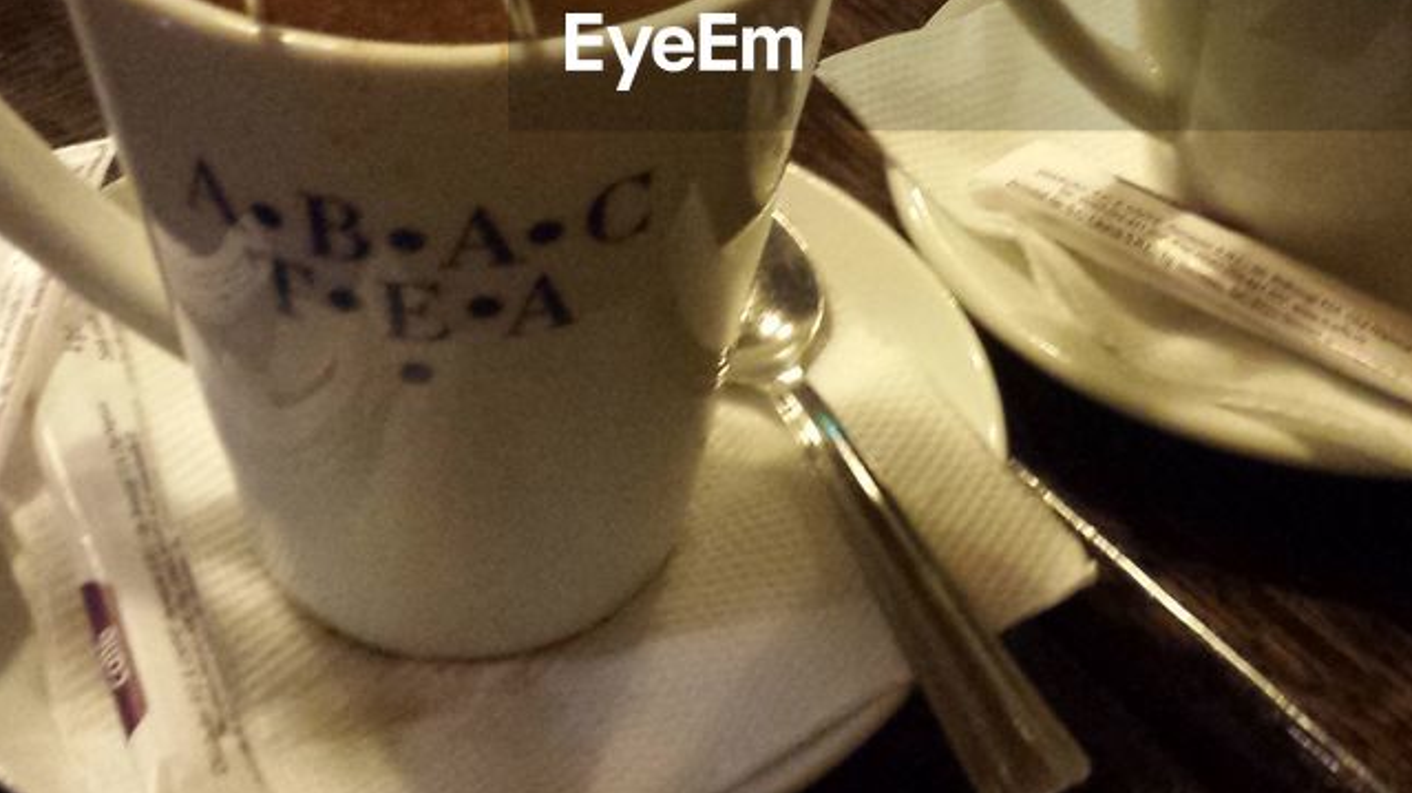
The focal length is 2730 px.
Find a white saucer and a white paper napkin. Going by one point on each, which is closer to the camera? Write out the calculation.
White saucer: pixel (1245, 431), depth ≈ 35.2 cm
White paper napkin: pixel (606, 688), depth ≈ 31.9 cm
Compare the depths: 31.9 < 35.2
Closer: white paper napkin
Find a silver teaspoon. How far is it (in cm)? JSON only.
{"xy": [902, 557], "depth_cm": 32.9}
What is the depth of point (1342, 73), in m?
0.362
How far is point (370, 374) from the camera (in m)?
0.295
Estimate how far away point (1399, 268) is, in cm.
38.3
